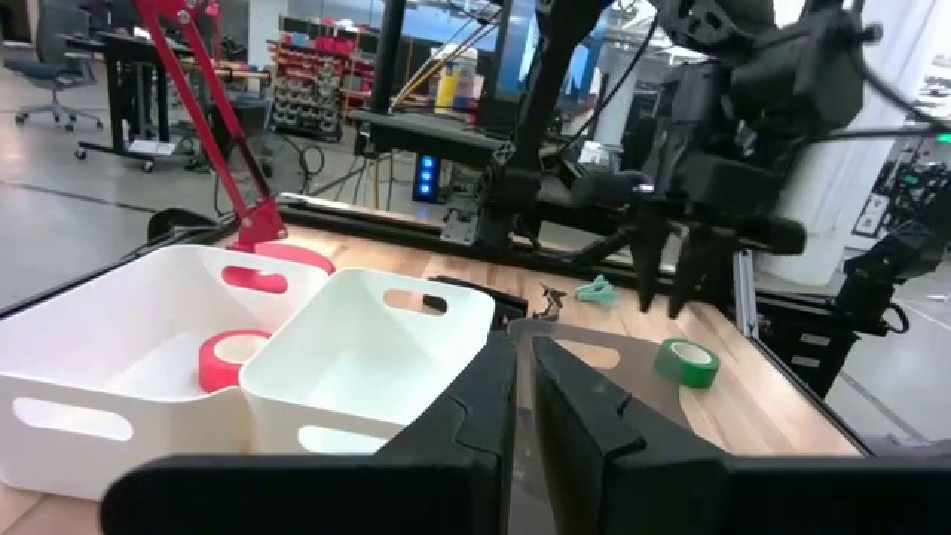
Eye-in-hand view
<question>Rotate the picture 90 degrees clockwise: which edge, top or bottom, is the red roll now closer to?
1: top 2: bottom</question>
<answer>1</answer>
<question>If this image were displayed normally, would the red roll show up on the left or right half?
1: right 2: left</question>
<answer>2</answer>
